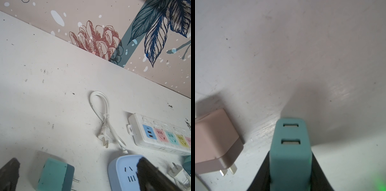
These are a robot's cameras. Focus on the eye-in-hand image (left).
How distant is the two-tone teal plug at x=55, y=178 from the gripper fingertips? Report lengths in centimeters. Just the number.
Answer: 10.1
